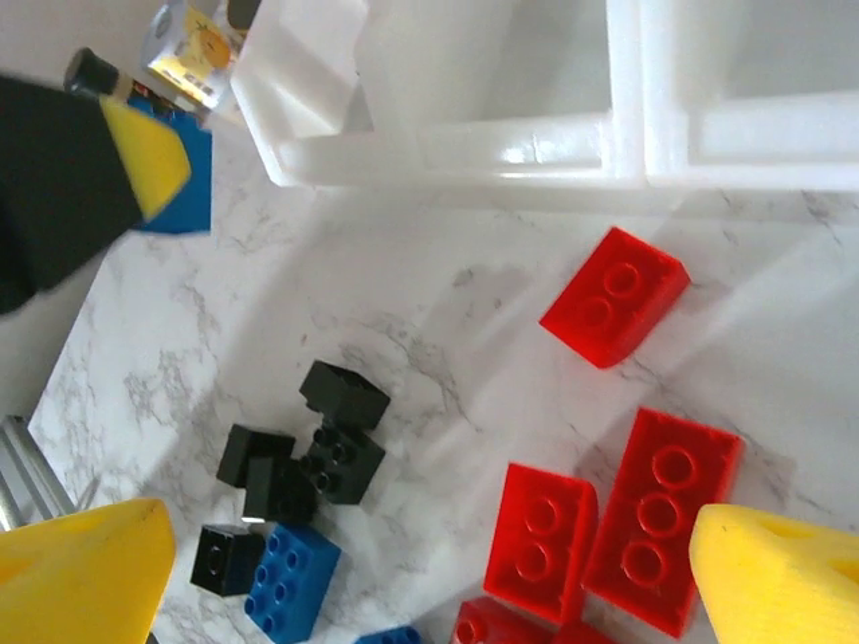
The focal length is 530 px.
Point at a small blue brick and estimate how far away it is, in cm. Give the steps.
Pixel: (293, 573)
Opposite edges: (255, 571), (323, 596)
Apparent span = √((323 − 255)² + (596 − 571)²) = 72 px
Real span ≈ 3.6 cm
Distance = focal length × real span ÷ apparent span = 530 × 3.6 ÷ 72 = 26.5 cm
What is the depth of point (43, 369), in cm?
59.5
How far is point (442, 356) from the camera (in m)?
0.263
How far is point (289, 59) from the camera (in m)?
0.328
